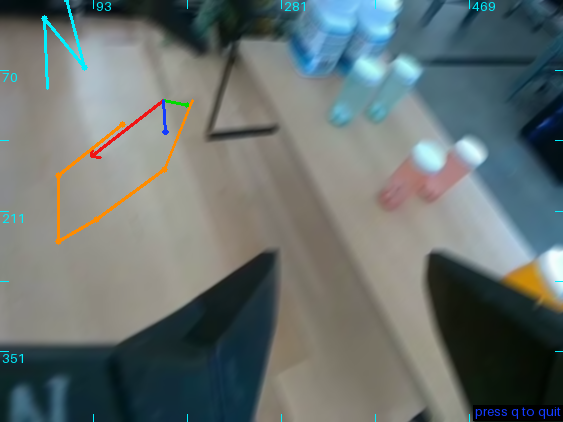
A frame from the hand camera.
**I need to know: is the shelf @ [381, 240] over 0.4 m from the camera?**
no

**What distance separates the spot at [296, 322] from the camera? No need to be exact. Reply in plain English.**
Around 0.40 m.

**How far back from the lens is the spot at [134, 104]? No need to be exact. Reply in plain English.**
The spot at [134, 104] sits about 0.49 m away.

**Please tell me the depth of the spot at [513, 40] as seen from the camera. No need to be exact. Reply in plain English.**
About 3.62 m from the camera.

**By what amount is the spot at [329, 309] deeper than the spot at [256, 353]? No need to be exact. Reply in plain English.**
Looks like 0.33 m.

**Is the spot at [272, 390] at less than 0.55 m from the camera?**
yes

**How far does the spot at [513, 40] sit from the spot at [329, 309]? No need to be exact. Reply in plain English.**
About 4.36 m, straight-line.

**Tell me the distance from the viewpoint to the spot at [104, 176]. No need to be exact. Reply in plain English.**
Estimated at 0.42 m.

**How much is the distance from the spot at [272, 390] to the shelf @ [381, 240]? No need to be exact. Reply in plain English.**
approx 0.18 m

